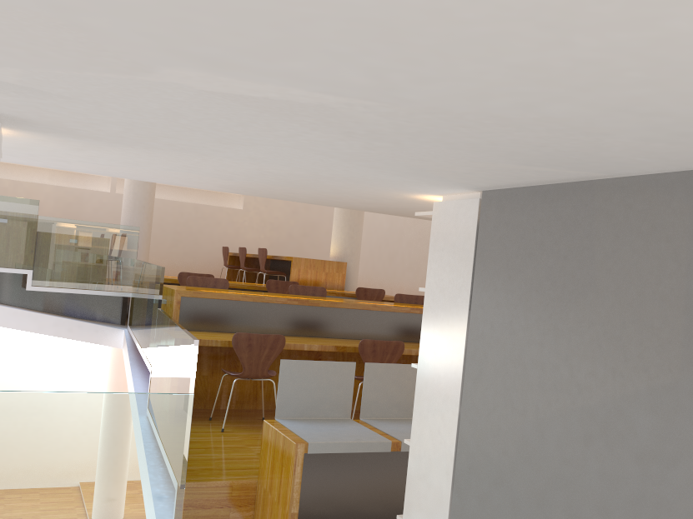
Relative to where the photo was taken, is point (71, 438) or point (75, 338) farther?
point (75, 338)

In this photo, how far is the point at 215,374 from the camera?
5.86 metres

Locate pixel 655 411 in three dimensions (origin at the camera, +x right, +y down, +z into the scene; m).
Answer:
(0.83, 0.41, 1.94)

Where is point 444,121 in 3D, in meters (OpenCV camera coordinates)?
(0.22, -0.31, 1.64)

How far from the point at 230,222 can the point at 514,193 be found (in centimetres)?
1060

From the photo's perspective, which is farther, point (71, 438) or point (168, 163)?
point (71, 438)

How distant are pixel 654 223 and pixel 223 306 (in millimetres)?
4339

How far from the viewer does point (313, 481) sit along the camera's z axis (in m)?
4.16

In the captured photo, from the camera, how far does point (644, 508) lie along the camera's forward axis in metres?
1.95

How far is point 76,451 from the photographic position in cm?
358

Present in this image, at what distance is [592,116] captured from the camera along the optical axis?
4.76 feet

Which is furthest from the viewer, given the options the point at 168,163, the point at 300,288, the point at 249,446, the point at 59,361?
the point at 59,361

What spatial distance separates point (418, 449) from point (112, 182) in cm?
1011

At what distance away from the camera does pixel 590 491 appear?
2.13 m

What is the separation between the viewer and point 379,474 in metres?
4.32

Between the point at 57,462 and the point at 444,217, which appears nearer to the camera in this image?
the point at 444,217

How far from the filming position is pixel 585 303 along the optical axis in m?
2.23

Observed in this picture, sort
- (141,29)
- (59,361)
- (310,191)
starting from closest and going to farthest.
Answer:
1. (141,29)
2. (310,191)
3. (59,361)

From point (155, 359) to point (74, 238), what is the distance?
344 centimetres

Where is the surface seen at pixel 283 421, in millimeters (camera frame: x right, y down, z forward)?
(-346, 884, 4042)

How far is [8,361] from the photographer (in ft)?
38.2

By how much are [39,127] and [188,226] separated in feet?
34.0

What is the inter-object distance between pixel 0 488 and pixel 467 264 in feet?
7.82
